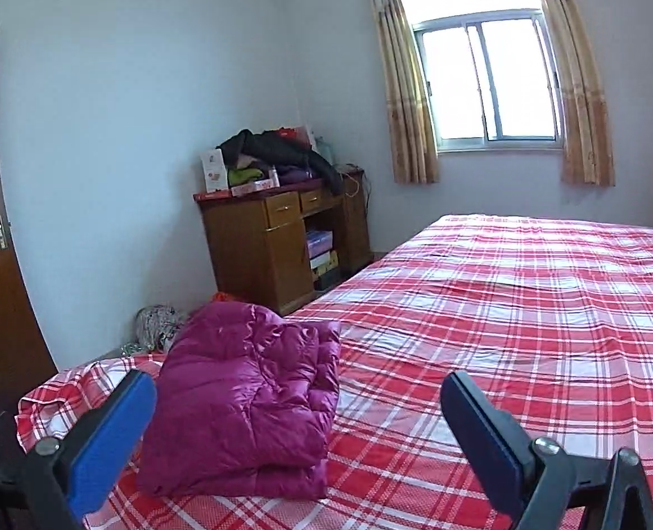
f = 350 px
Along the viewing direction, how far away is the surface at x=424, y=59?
It's roughly 2.06 m from the lens.
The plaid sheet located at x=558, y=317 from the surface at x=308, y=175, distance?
1.77 m
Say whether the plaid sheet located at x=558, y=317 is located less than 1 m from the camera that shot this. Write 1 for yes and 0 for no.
1
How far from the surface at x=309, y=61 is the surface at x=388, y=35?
Just about 0.75 m.
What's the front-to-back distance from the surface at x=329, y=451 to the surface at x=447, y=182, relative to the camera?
Something like 1.88 m.
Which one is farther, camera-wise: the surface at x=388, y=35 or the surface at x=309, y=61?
The surface at x=309, y=61 is the farther one.
